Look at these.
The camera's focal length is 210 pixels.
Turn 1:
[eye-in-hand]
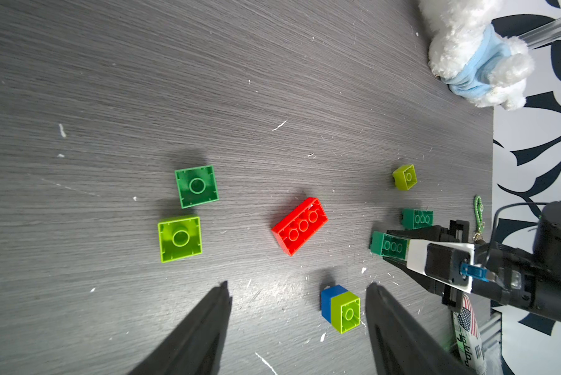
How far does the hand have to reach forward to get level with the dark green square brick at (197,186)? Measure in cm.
Close to 10.8 cm.

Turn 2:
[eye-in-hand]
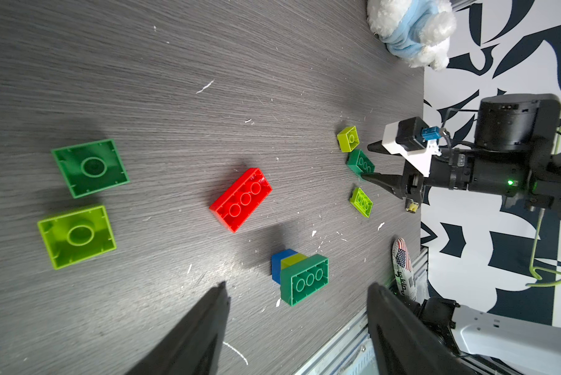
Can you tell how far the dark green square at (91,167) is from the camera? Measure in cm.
It's about 14.7 cm away.

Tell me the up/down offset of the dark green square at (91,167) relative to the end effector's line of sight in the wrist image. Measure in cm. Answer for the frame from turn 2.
Target offset 3.0 cm up.

